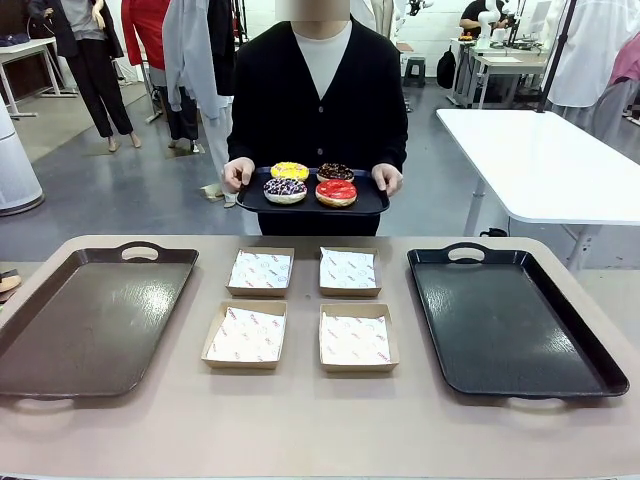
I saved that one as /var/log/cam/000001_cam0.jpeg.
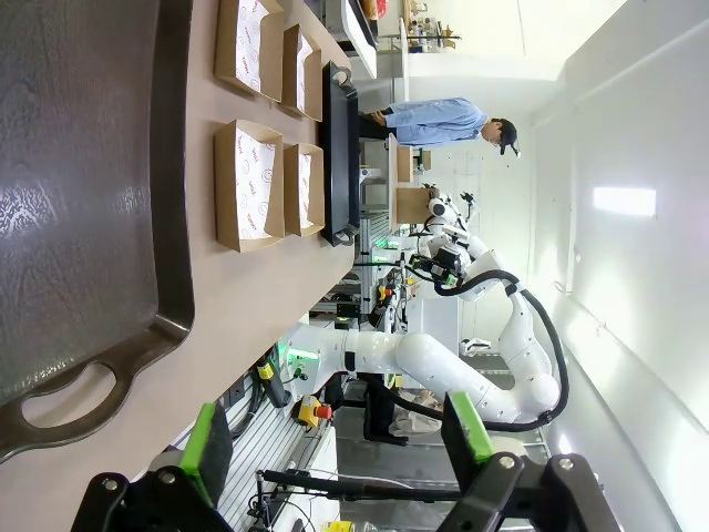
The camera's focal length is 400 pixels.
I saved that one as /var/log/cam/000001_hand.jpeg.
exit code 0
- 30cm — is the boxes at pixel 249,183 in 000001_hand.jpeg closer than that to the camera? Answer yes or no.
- No.
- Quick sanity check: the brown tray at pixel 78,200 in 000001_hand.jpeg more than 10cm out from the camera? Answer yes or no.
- Yes.
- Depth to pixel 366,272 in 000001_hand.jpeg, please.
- 261.9cm.
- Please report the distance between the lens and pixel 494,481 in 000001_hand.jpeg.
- 8.1cm.
